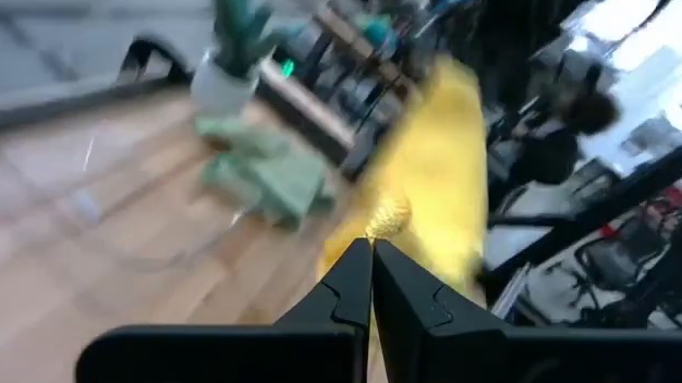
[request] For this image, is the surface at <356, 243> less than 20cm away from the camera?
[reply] yes
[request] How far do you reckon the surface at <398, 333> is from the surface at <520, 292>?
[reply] approximately 76.1cm
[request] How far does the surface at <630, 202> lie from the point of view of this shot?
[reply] approximately 60.5cm
